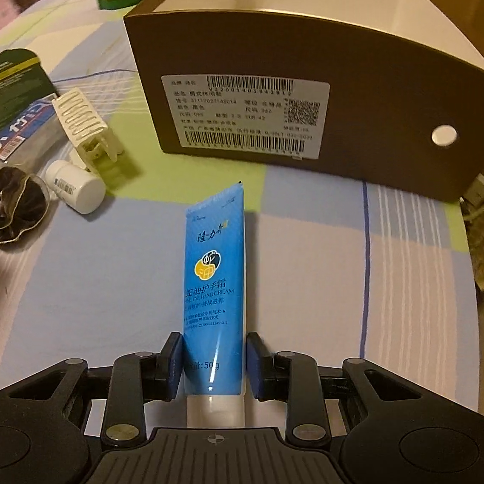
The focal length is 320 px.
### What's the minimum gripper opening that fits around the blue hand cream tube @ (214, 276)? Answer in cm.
Roughly 2.9 centimetres.

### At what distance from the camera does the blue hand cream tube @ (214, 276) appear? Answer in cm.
Approximately 14.1 centimetres.

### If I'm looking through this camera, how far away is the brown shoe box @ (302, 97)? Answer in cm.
About 15.9 centimetres from the camera.

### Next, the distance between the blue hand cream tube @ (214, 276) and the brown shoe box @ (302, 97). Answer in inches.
It comes to 4.5 inches.

